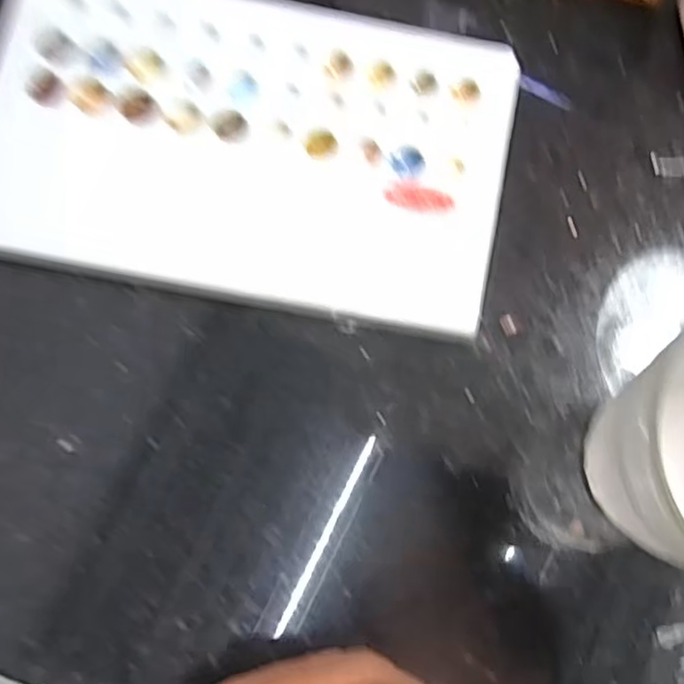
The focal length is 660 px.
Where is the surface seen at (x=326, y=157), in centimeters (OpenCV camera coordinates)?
(-0.1, -5.5, 22.1)

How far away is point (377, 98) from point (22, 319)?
5.01 inches

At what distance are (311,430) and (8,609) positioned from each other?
99mm

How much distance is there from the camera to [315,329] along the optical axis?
0.22 m

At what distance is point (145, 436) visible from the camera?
0.705ft

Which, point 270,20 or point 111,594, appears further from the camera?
point 270,20

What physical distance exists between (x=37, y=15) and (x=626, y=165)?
187 mm

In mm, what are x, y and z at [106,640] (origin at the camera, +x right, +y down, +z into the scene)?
(-65, 88, 203)

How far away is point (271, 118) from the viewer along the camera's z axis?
0.23m

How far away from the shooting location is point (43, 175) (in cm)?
23.1

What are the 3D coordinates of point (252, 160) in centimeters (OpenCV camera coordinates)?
(-2.4, -5.4, 22.4)

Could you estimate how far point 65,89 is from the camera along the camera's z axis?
23.3 cm

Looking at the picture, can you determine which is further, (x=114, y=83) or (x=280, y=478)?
(x=114, y=83)

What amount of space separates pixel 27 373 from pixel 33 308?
2.0cm

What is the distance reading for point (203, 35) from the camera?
23.3 centimetres

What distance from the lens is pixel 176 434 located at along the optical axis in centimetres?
21.5

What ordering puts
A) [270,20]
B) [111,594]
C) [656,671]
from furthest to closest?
1. [270,20]
2. [111,594]
3. [656,671]

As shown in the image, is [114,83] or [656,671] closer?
[656,671]

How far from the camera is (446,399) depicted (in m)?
0.21

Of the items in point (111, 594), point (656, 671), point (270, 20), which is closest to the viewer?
point (656, 671)

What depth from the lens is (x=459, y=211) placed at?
211 millimetres

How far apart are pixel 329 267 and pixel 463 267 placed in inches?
1.64

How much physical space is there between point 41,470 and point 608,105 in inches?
8.46
